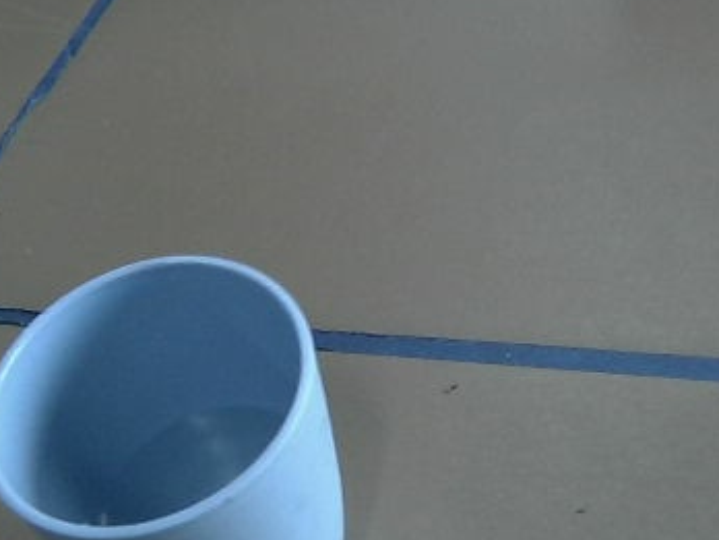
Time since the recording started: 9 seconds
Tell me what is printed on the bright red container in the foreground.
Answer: The container in the foreground is pale blue or white, not red, and no print is visible on it.
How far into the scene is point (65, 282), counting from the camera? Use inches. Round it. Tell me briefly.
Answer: Roughly 16 inches.
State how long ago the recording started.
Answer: The recording started 9 seconds ago.
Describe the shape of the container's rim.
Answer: The rim is round, appearing as an oval from this angle.
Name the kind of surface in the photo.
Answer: A brownish surface with dark bluish lines
